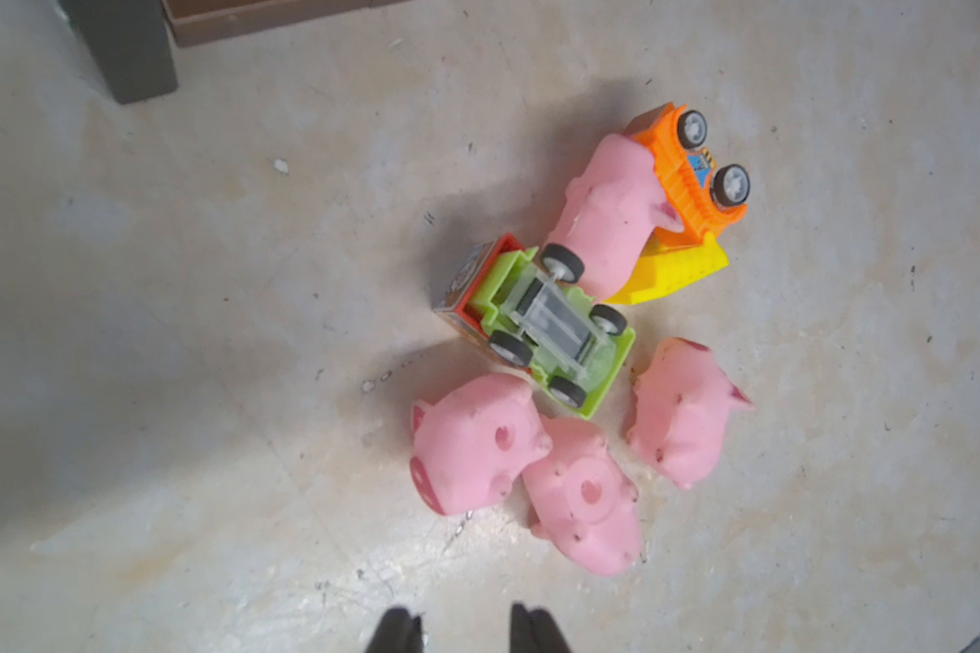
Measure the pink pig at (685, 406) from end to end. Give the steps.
Real size ≈ 3.9 cm
Endpoints: (649, 463), (715, 362)
Size in the image = sqrt((715 - 649)^2 + (463 - 362)^2) = 121 px
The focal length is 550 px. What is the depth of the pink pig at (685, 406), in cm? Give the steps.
Depth = focal length * real size / size in the image = 550 * 3.9 / 121 = 17.7 cm
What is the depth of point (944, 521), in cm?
28.5
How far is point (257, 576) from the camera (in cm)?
15.1
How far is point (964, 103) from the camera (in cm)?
27.8
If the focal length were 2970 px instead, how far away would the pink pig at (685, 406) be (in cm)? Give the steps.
Depth = focal length * real size / size in the image = 2970 * 3.9 / 121 = 95.7 cm
